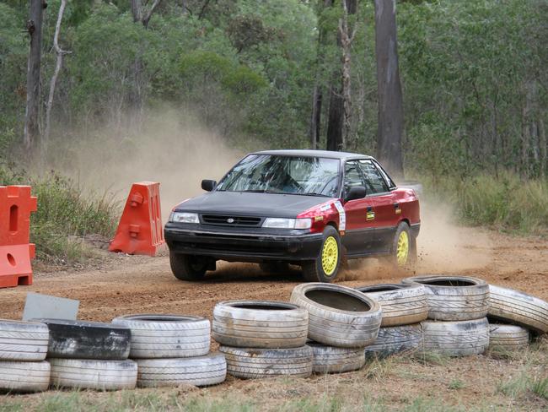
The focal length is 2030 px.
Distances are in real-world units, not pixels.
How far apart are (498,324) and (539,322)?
0.36m

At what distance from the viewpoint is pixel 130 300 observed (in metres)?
20.5

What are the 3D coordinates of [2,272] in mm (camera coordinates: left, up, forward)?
(3035, -741, 22719)

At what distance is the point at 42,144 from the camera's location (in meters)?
60.2

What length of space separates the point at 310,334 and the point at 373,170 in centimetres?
1229

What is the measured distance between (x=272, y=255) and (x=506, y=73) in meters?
34.7

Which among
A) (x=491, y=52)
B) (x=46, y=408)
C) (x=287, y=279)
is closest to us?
(x=46, y=408)

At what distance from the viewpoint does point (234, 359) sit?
1416 centimetres

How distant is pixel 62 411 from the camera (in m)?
11.5

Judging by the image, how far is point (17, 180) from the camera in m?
31.6

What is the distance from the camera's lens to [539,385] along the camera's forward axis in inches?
564

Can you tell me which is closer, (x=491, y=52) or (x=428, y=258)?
(x=428, y=258)

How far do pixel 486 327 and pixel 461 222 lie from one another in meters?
25.9

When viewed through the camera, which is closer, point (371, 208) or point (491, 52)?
point (371, 208)

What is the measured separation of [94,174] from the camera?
45750 millimetres

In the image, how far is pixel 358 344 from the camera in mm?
14906

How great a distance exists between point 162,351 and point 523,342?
17.1ft

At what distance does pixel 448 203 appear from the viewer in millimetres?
43906

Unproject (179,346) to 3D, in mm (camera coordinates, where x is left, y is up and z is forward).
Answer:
(626, -935, 13516)

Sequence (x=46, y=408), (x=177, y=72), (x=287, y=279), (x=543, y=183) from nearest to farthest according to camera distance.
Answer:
(x=46, y=408) < (x=287, y=279) < (x=543, y=183) < (x=177, y=72)

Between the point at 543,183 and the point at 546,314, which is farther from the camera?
the point at 543,183

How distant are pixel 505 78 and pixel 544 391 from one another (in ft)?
141

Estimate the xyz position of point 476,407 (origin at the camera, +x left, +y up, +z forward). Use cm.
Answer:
(-131, -130, 1309)
